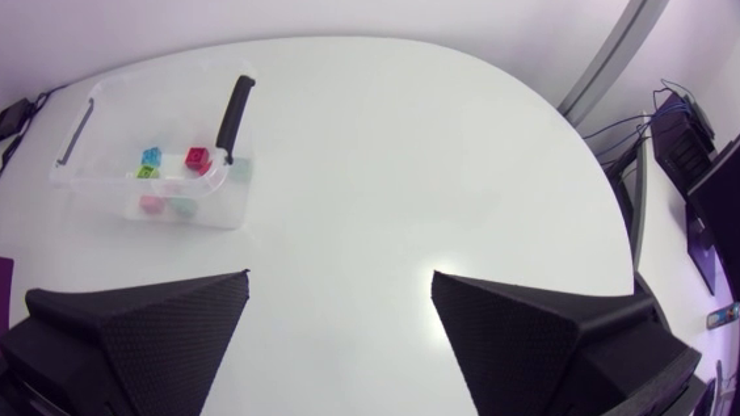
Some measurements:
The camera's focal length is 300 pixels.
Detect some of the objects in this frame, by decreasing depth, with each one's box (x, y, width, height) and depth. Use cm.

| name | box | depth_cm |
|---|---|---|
| clear plastic storage box | [50, 60, 206, 168] | 44.9 |
| red toy block | [185, 147, 24, 24] | 44.6 |
| blue toy block | [142, 147, 19, 21] | 44.1 |
| green toy block | [228, 157, 24, 25] | 43.5 |
| green toy block | [136, 165, 23, 13] | 43.0 |
| red toy block | [139, 196, 26, 18] | 34.8 |

